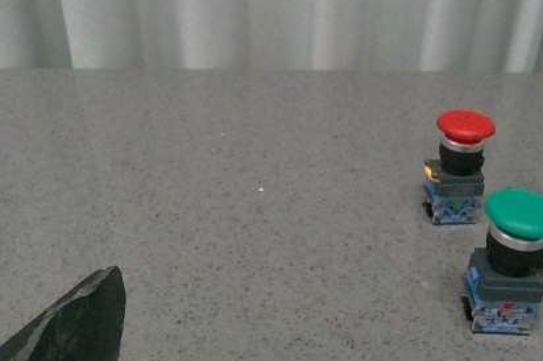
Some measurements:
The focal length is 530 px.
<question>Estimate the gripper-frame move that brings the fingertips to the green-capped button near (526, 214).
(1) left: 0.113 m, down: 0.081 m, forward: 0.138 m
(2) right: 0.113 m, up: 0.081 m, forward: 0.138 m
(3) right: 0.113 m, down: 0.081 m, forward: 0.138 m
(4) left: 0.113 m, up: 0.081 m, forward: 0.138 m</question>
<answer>(3)</answer>
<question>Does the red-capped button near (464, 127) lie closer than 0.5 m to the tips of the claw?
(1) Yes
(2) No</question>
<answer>(1)</answer>
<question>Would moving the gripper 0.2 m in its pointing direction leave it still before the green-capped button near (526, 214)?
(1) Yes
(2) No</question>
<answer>(2)</answer>
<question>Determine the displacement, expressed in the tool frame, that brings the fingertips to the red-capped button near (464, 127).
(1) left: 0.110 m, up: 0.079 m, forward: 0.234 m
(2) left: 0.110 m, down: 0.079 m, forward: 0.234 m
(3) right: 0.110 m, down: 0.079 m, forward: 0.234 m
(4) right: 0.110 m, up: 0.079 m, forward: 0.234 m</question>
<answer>(3)</answer>
